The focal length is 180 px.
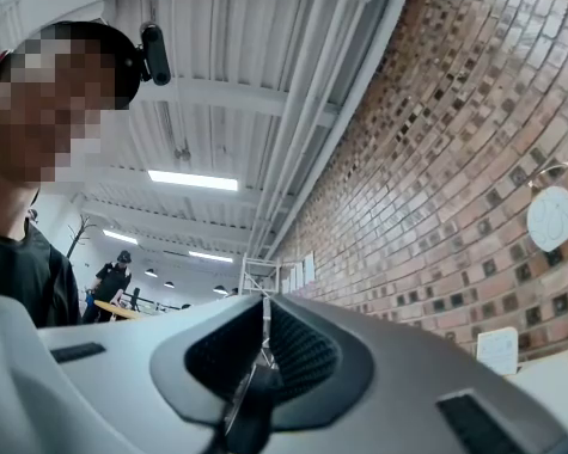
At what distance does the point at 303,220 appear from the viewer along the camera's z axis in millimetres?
2296

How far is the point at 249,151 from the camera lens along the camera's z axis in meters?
2.321

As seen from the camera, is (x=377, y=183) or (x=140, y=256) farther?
(x=140, y=256)

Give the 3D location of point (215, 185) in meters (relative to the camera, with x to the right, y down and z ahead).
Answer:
(-0.850, -0.505, 2.113)

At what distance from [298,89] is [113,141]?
299.8 cm

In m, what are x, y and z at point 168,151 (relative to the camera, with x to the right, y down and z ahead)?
(-1.759, -1.122, 2.263)

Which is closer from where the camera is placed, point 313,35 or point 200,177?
point 313,35

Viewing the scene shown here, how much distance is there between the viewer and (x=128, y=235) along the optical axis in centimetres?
414.8

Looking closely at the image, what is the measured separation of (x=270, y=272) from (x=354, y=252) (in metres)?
2.570

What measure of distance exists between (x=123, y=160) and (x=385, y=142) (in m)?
3.790

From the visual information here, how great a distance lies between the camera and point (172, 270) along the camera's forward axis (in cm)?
441.1

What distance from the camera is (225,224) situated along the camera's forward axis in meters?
4.200

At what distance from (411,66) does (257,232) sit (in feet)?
11.273

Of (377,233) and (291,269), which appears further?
(291,269)

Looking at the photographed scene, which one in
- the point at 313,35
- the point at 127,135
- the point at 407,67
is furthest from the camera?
the point at 127,135

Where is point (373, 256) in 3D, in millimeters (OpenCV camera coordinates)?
(495, 169, 966)

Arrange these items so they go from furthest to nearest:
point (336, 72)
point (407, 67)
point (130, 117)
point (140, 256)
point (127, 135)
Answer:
point (140, 256) > point (127, 135) > point (130, 117) > point (336, 72) > point (407, 67)

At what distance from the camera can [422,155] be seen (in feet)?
2.190

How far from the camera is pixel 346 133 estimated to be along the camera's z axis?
137.6 cm

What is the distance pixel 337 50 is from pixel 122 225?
6154 millimetres

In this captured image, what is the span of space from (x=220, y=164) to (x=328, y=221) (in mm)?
1888

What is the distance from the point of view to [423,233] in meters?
0.664

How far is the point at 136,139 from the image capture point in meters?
2.010
